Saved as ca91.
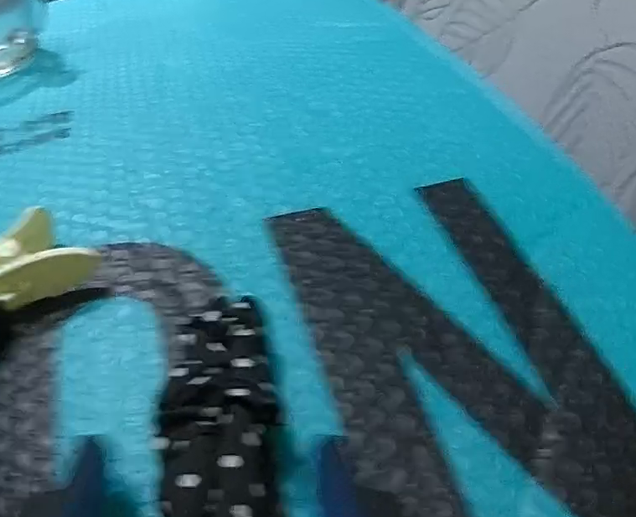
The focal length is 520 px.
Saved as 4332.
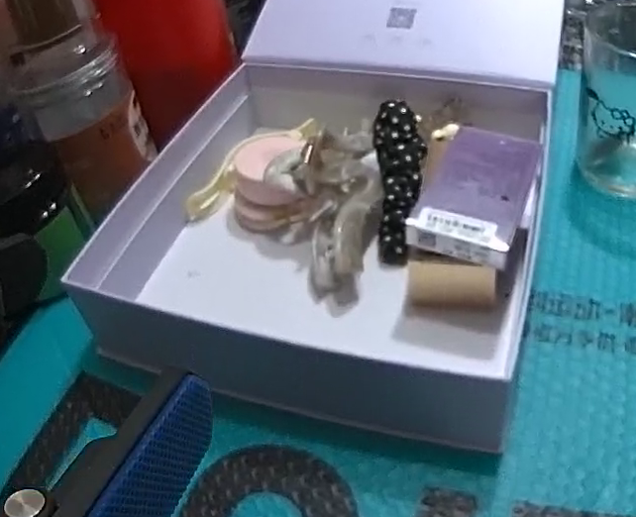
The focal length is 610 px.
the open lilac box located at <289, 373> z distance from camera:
0.26 meters
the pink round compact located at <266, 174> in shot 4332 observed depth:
0.35 meters
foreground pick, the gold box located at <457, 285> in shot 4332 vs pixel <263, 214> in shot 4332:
the gold box located at <457, 285> in shot 4332
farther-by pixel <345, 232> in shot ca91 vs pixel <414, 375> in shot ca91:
0.04 meters
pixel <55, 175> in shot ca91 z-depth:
0.21 meters
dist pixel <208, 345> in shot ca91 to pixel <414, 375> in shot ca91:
0.06 meters
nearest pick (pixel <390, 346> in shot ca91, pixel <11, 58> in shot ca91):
pixel <390, 346> in shot ca91
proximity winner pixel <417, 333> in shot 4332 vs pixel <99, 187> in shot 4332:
pixel <417, 333> in shot 4332
